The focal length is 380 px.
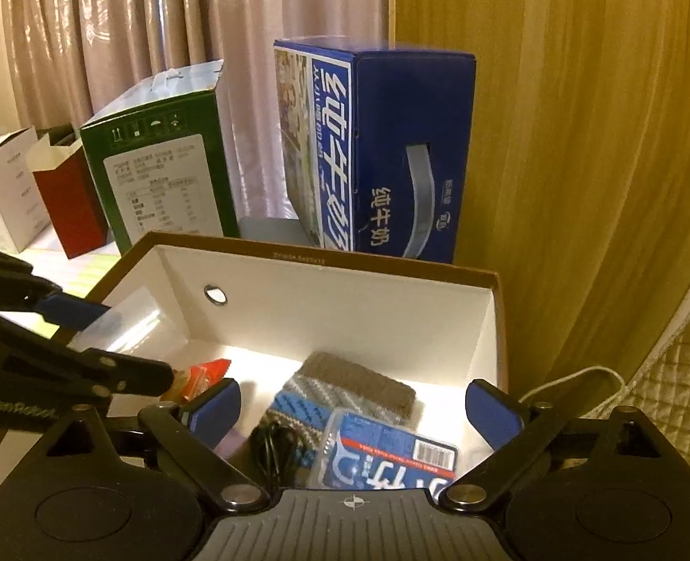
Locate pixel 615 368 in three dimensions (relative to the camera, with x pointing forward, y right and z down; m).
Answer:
(0.555, 0.486, 0.155)

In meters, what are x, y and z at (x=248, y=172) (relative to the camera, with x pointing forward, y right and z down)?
(1.337, -0.353, -0.394)

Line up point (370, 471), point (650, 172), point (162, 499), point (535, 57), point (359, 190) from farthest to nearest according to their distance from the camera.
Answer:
point (650, 172)
point (535, 57)
point (359, 190)
point (370, 471)
point (162, 499)

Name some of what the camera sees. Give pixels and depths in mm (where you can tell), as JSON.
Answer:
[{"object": "white box", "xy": [0, 193]}, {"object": "black cable", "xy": [272, 445]}, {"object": "knitted grey-blue cloth", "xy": [355, 388], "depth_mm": 254}, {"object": "red box", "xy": [67, 203], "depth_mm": 402}, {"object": "blue barcode package", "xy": [396, 460], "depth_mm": 197}, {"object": "red wrapper", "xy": [208, 373]}]

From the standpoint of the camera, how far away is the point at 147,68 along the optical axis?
3.624ft

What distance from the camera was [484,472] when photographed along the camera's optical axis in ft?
0.202

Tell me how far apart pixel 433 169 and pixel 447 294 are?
91mm

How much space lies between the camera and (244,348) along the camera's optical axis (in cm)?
31.3

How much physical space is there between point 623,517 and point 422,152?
0.781 feet

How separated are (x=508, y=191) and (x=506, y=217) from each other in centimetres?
3.4

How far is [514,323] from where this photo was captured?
526mm

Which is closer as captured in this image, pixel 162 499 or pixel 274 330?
pixel 162 499

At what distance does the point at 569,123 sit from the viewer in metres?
0.341

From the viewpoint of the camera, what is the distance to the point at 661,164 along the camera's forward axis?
1.101 feet

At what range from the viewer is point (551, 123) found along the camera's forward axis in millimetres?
346

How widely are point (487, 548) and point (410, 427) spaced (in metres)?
0.205

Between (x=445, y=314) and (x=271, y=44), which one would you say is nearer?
(x=445, y=314)

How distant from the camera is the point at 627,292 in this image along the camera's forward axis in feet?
1.506
